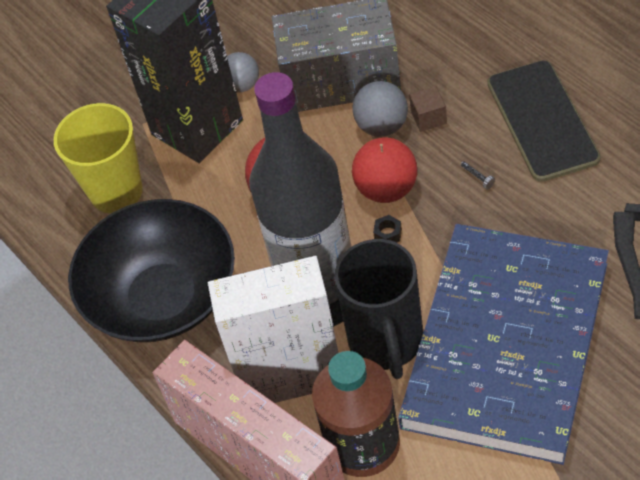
Q: Check whether the bottle at pixel (297,189) lies at a greater depth than the ball at pixel (380,109).
A: No
Q: So how far away from us is the box at pixel (178,71) in this picture in m?
A: 1.28 m
Q: Length of the straight line joining the ball at pixel (380,109) and the box at pixel (178,71) in m?
A: 0.21 m
